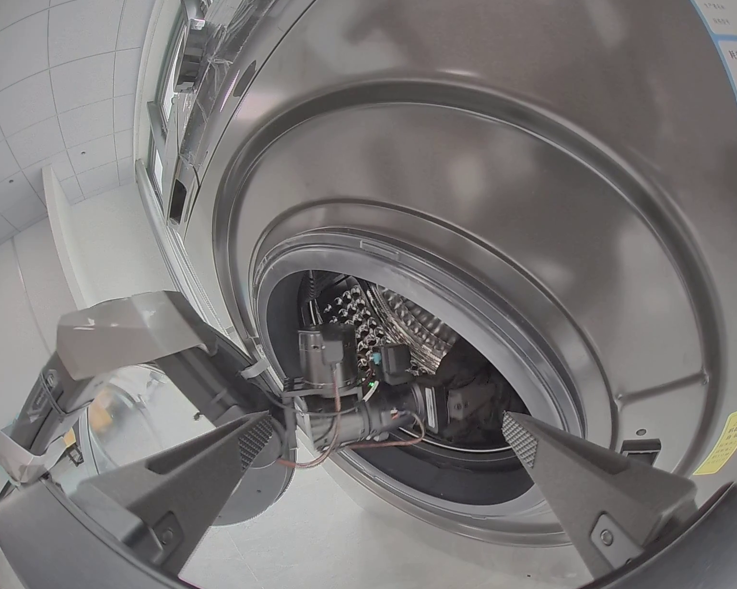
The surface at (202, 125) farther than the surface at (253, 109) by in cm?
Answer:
3.2
